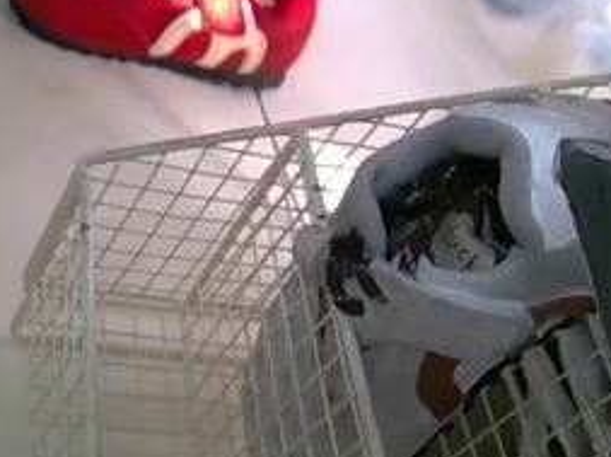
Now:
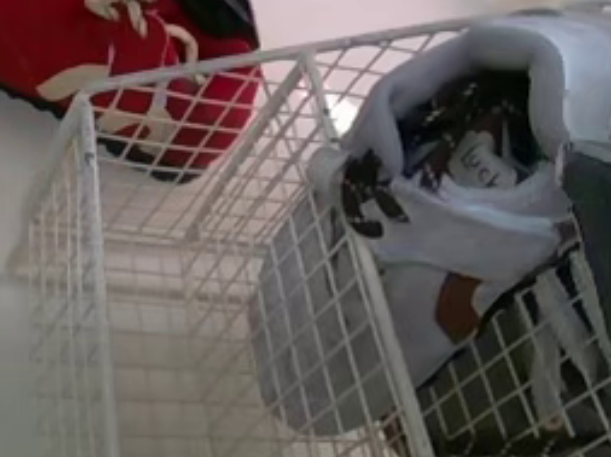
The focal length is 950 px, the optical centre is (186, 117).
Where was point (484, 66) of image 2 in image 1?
[461, 152]
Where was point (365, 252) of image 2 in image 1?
[348, 330]
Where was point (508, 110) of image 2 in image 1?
[487, 192]
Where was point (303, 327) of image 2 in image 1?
[289, 399]
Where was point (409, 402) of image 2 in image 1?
out of view
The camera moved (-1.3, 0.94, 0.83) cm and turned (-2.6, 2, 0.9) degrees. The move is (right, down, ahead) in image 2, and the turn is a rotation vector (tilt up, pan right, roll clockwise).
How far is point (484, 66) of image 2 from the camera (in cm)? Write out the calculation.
In image 1: (461, 152)
Lens distortion: small
Corrected for the turn = (461, 152) rotated by (2.6, -2, -0.9) degrees = (425, 105)
Disparity in x = 425 - 484 = -59 px
Pixels from centre = 425 - 186 = 239 px
Depth = (focal length * move right - pixels from centre * move ahead) / disparity = (950 * (-1.3) - 239 * 0.83) / (-59) = (-1235 - 198.37) / (-59) = -1433.37 / (-59) = 24.3 cm
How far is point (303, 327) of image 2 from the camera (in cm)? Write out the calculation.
In image 1: (289, 399)
Lens distortion: small
Corrected for the turn = (289, 399) rotated by (2.6, -2, -0.9) degrees = (259, 350)
Disparity in x = 259 - 303 = -44 px
Pixels from centre = 259 - 186 = 73 px
Depth = (focal length * move right - pixels from centre * move ahead) / disparity = (950 * (-1.3) - 73 * 0.83) / (-44) = (-1235 - 60.59) / (-44) = -1295.59 / (-44) = 29.4 cm
